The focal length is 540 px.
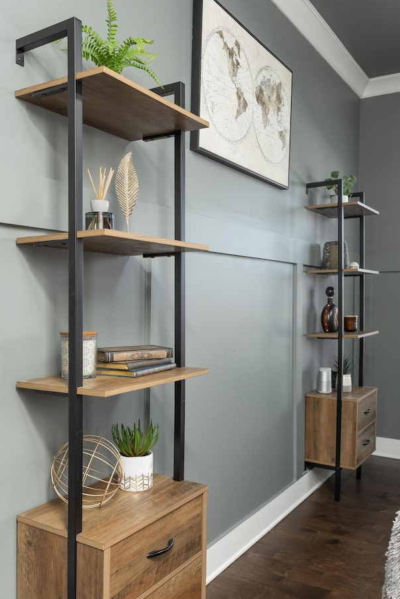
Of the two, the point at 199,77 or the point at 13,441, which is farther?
the point at 199,77

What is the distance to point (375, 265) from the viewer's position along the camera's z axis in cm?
429

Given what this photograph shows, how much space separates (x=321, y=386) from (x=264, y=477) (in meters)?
0.82

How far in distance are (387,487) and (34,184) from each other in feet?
9.73

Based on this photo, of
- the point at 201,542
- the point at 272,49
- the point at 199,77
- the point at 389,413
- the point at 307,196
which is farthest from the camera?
the point at 389,413

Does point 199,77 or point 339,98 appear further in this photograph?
point 339,98

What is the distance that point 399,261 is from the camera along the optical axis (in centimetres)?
419

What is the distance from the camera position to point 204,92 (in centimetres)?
218

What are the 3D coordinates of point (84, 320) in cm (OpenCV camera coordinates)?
(-35, 6, 164)

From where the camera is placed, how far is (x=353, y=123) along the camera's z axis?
419 centimetres

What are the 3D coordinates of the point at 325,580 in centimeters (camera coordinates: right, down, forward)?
(52, 117, 226)

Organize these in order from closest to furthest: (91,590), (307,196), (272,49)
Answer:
(91,590) → (272,49) → (307,196)

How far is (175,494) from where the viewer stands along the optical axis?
5.03 feet

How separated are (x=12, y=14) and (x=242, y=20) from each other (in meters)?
1.44

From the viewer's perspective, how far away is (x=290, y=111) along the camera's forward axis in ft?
9.79

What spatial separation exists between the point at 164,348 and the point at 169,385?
0.46 metres

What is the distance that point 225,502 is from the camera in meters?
2.39

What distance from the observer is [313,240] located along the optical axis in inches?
136

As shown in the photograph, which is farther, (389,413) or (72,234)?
(389,413)

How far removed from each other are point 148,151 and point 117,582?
1.35 metres

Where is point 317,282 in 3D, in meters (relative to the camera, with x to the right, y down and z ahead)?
(0.77, -0.11, 3.53)

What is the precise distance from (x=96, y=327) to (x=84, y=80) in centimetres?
72

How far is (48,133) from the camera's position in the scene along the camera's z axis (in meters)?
1.48
